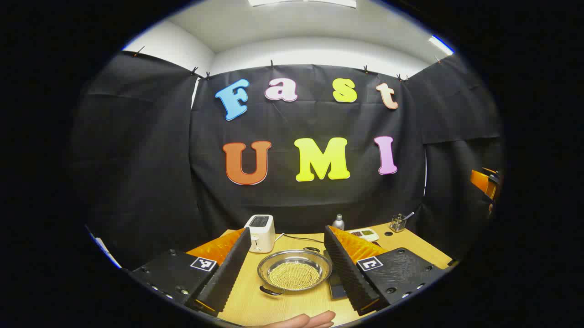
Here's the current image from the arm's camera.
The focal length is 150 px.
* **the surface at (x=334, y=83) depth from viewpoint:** 84.7 cm
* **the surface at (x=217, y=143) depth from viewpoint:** 82.0 cm
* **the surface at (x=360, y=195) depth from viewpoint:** 83.8 cm
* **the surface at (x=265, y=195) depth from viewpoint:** 82.8 cm
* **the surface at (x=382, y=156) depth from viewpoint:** 83.2 cm
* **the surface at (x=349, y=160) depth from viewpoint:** 84.6 cm
